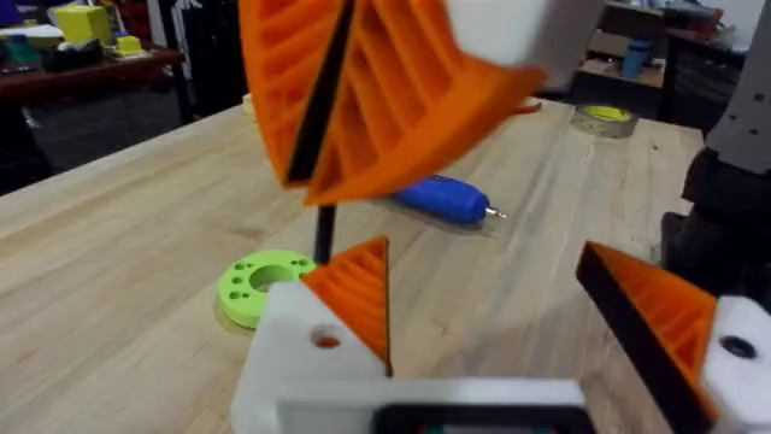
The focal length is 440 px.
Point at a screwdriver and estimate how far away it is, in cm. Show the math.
Position in the image: (442, 197)
Endpoints: (445, 218), (459, 181)
Apparent size = sqrt((459 - 445)^2 + (218 - 181)^2) = 40 px
True size ≈ 4.5 cm
Distance = focal length * true size / apparent size = 440 * 4.5 / 40 = 49.5 cm
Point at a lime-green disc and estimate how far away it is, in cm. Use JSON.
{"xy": [269, 267], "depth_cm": 40.6}
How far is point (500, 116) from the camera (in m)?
0.103
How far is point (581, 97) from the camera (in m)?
1.927
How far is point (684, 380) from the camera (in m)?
0.136
